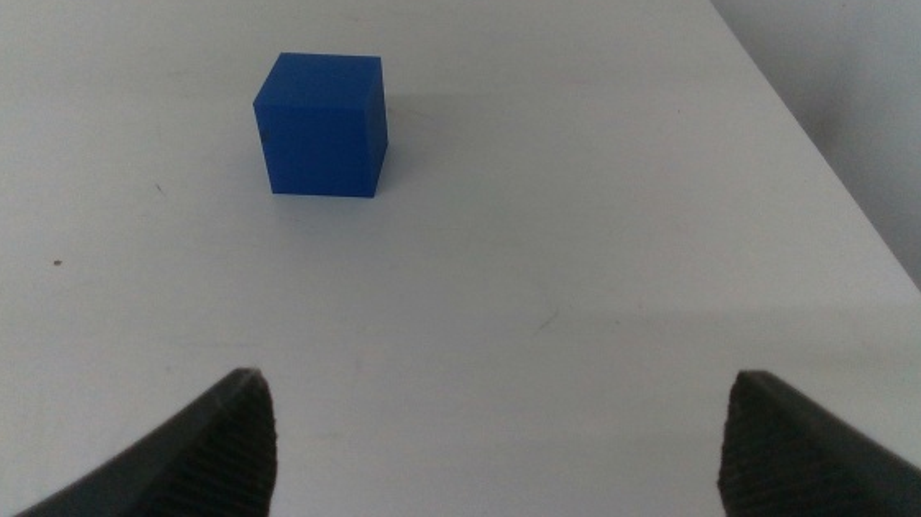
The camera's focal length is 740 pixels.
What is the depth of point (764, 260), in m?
0.33
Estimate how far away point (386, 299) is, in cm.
31.5
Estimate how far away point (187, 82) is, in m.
0.46
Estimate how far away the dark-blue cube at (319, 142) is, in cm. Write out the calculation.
Real size ~ 6.9 cm
Opposite edges: (317, 194), (323, 55)
Size in the image = sqrt((323 - 317)**2 + (194 - 55)**2) = 139 px
Distance from the camera = focal length * real size / size in the image = 740 * 6.9 / 139 = 36.7 cm
